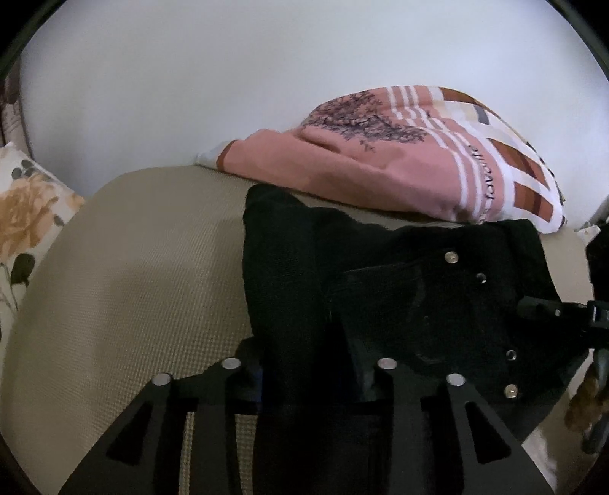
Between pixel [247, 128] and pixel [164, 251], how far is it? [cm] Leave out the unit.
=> 27.2
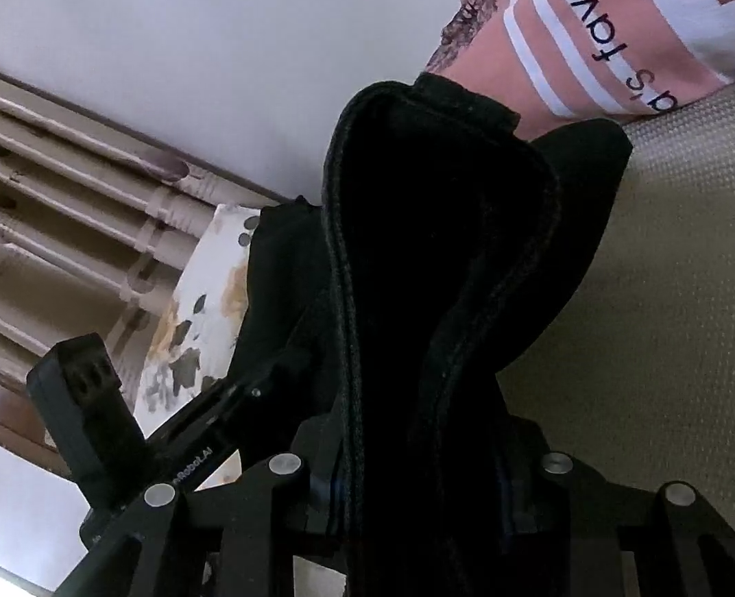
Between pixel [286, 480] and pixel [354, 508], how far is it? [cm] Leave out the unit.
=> 1.6
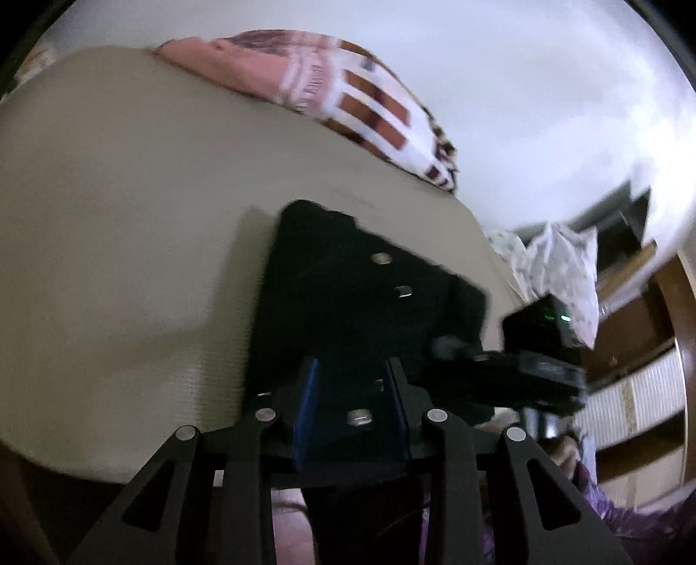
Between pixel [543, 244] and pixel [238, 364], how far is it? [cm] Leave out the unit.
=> 132.2
